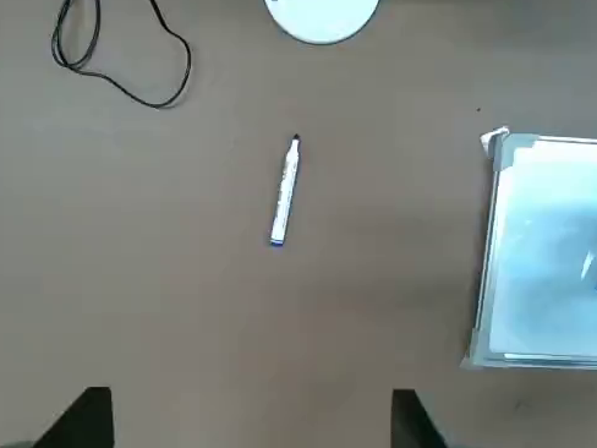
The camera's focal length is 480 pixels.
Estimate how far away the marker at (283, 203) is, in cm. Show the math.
Real size ≈ 13.4 cm
Edges: (276, 244), (296, 135)
Size in the image = √((296 − 276)² + (244 − 135)²) = 111 px
Distance from the camera = focal length × real size / size in the image = 480 × 13.4 / 111 = 57.9 cm
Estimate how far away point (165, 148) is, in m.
0.574
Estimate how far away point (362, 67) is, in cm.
56.4
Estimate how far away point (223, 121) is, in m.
0.571
